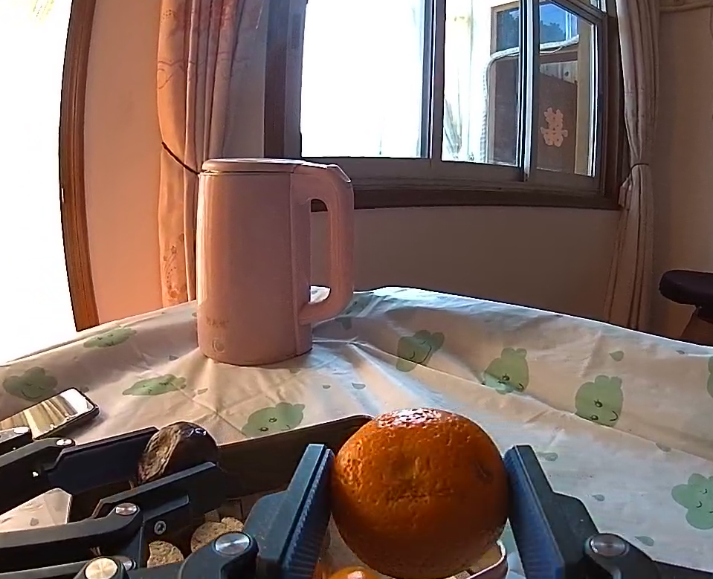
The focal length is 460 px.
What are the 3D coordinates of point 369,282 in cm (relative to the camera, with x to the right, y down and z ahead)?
(3.9, -2.3, 142.5)

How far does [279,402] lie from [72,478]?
0.259 m

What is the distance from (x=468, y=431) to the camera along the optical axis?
4.09 inches

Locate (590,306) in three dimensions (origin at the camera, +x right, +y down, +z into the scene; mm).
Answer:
(1175, 68, 2089)

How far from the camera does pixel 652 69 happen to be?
5.837 ft

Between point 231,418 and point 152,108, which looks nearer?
point 231,418

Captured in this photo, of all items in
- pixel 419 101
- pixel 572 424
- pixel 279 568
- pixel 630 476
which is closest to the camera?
pixel 279 568

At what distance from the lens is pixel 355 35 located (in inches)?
52.24

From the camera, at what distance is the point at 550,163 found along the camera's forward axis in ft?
6.327

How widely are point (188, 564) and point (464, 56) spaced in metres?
1.826

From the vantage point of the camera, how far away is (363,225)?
4.513 feet

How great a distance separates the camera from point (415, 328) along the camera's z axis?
0.481 m

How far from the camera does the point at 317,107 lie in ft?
4.337

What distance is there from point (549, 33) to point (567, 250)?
105.4 centimetres

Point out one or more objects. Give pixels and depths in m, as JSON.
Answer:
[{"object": "large orange", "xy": [420, 491], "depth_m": 0.092}]

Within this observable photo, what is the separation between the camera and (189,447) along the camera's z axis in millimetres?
159

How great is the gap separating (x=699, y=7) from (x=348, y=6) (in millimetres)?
2010

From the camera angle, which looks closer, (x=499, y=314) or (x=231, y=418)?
(x=231, y=418)
